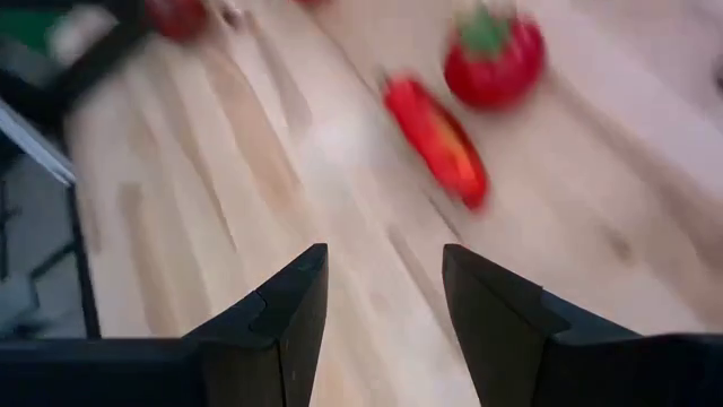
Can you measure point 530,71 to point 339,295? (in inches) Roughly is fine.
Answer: My estimate is 8 in.
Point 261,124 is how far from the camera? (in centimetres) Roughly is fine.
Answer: Approximately 38 cm.
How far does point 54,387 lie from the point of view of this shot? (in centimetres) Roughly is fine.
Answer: Approximately 4 cm.
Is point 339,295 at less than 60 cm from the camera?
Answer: Yes.
